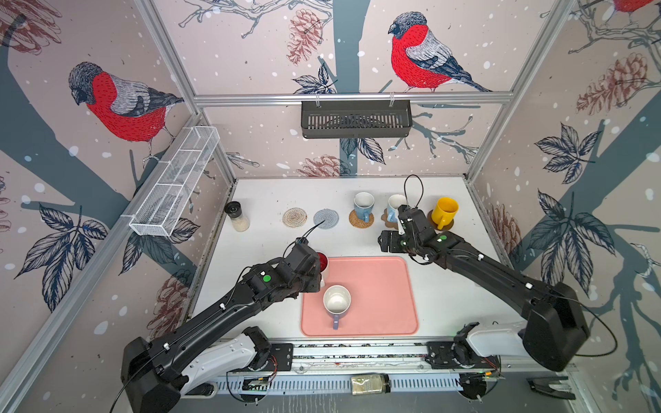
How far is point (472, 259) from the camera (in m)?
0.53
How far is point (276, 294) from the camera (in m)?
0.51
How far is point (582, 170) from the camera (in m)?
0.67
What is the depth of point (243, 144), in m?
1.12
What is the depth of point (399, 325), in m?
0.80
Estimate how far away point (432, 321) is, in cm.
81.6
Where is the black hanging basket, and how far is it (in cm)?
(354, 120), 107.3 cm
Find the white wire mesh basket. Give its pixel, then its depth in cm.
(200, 140), 93.9 cm
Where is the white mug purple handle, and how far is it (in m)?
(336, 300), 0.846 m
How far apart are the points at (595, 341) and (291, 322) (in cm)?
84.5
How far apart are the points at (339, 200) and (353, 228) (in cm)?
16.6
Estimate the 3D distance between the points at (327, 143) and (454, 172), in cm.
67.5
